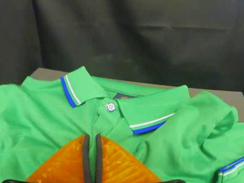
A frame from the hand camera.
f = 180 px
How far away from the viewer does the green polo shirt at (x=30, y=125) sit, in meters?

Around 0.190 m.

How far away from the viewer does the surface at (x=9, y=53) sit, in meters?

Around 0.590 m.

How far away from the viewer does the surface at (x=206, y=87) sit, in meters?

Around 0.870 m.

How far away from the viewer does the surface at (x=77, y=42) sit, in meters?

Around 0.758 m.

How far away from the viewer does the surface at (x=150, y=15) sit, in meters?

Around 0.688 m.

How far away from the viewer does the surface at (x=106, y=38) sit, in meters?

Around 0.768 m.

